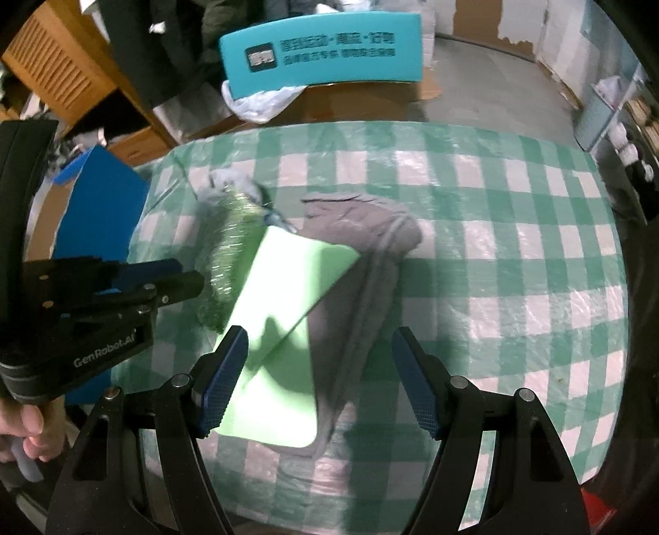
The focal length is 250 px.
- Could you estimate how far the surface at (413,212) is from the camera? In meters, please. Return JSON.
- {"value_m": 0.214}
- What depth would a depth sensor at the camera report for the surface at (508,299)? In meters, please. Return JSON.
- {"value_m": 0.176}
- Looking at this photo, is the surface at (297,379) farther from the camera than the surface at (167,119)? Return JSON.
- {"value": false}
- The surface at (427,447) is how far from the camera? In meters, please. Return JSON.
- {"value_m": 0.152}
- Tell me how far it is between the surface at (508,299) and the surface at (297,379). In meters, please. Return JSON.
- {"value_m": 0.187}
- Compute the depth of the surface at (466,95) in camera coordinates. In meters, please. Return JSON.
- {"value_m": 0.685}
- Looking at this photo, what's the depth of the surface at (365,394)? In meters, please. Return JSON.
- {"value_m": 0.181}
